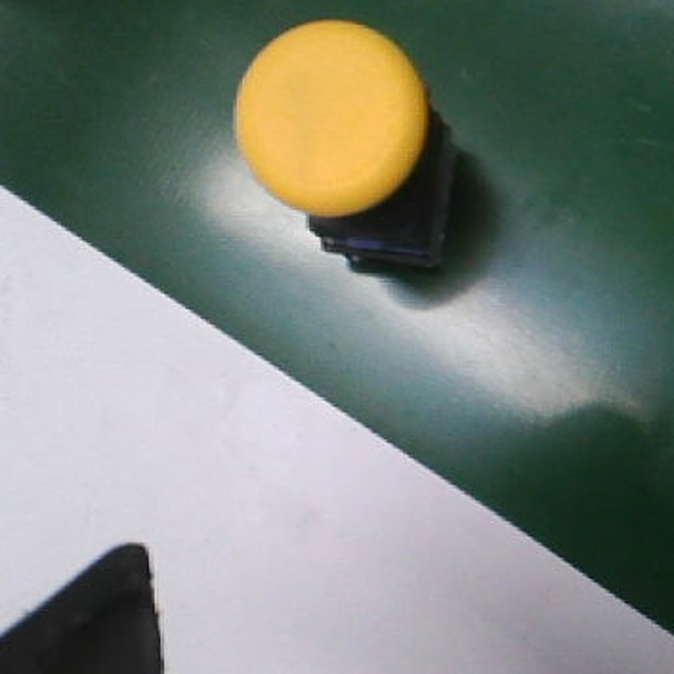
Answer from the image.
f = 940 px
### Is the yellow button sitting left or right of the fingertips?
Left.

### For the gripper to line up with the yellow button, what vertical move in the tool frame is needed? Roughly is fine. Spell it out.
Up by five centimetres.

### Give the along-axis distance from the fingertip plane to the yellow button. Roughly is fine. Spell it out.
Nine centimetres.

